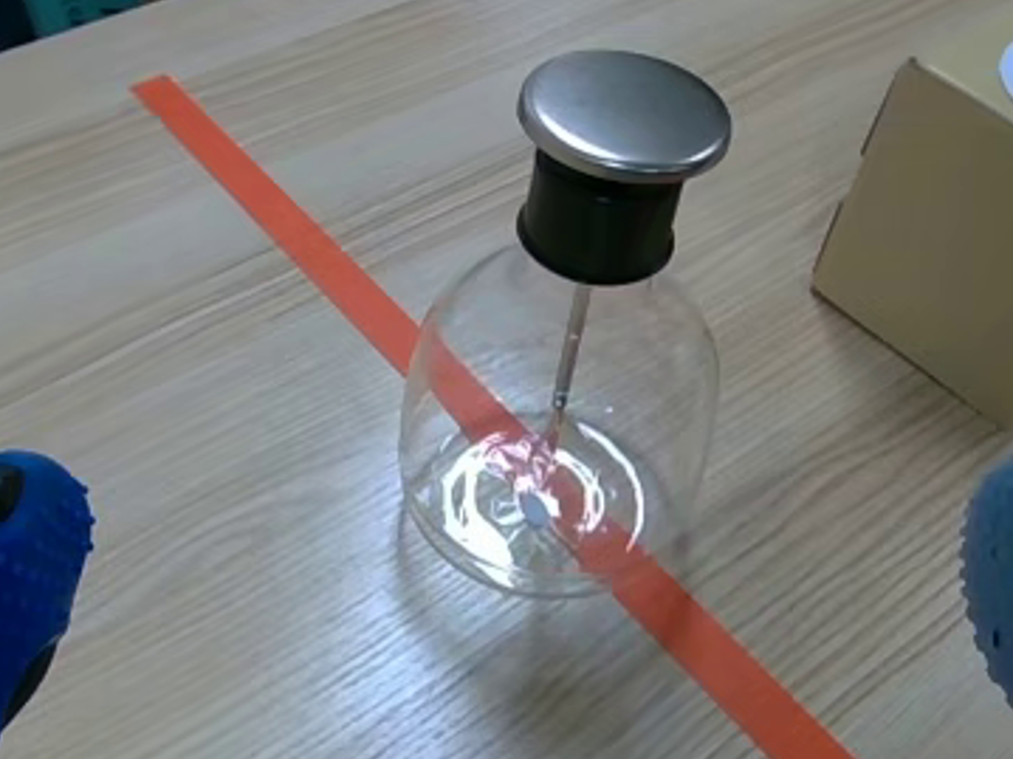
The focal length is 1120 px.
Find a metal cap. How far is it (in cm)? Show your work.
Pixel: (616, 114)
Opposite edges: (520, 117), (729, 117)
Span in pixels = 729 − 520 = 209 px
True span ≈ 4.8 cm
Distance = focal length × true span / span in pixels = 1120 × 4.8 / 209 = 25.7 cm
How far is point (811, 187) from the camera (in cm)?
48.1
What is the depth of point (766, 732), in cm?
32.3
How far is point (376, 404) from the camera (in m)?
0.397
